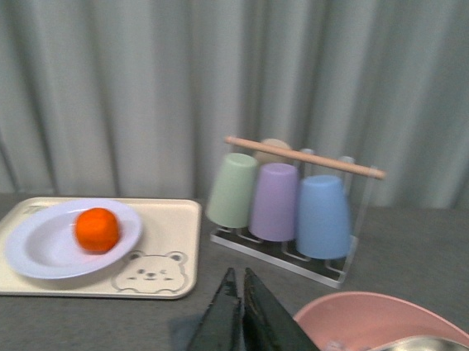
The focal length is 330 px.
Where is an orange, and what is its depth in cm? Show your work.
Location: (97, 229)
Edges: (74, 230), (119, 230)
Size in pixels = 119 - 74 = 45 px
Real size ≈ 7.0 cm
Distance = focal length × real size / size in pixels = 330 × 7.0 / 45 = 51.3 cm
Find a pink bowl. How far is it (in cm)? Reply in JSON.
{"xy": [348, 324], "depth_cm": 37.7}
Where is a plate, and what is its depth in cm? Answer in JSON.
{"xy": [43, 251], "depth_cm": 57.6}
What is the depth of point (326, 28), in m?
0.60
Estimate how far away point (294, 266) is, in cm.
53.8
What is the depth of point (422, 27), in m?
0.56
